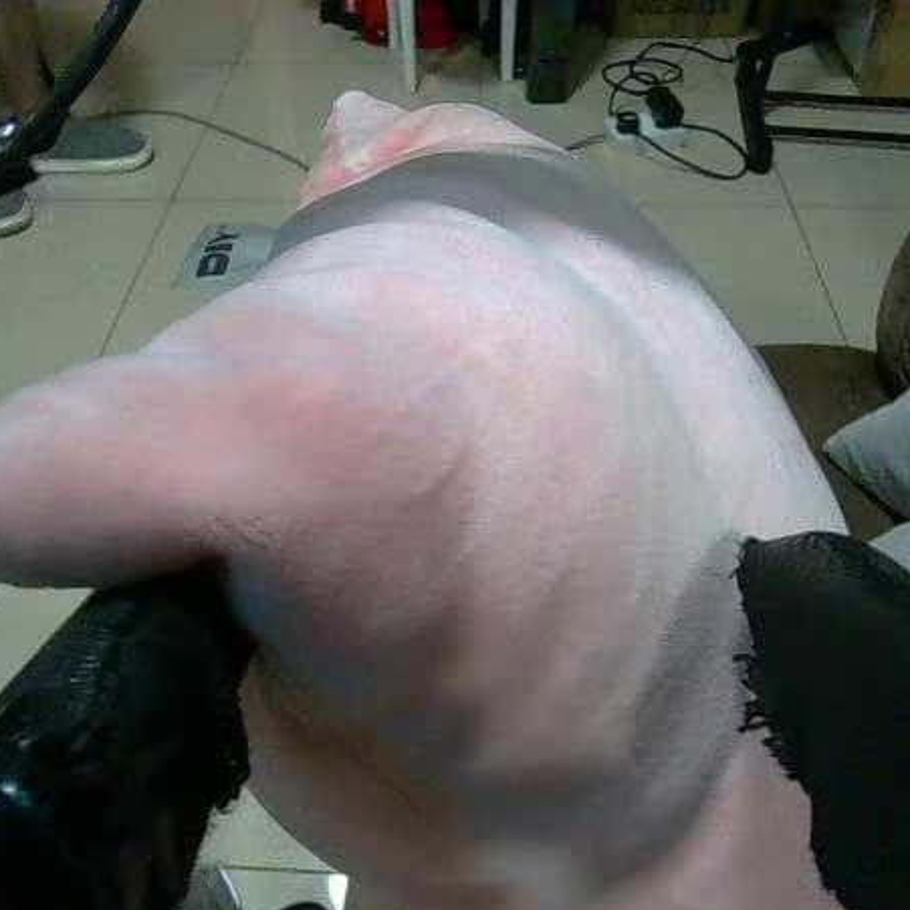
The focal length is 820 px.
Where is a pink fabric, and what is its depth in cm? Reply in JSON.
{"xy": [471, 455], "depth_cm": 8.0}
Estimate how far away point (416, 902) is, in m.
0.124
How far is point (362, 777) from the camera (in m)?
0.103
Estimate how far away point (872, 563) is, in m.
0.083
